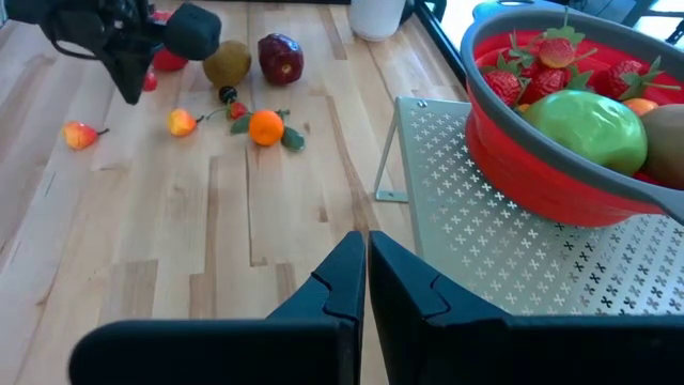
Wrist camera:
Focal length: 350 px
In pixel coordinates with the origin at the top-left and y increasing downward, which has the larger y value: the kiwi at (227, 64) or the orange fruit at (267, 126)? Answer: The orange fruit
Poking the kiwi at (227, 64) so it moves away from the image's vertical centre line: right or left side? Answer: Right
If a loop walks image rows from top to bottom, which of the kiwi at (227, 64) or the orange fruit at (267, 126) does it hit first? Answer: The kiwi
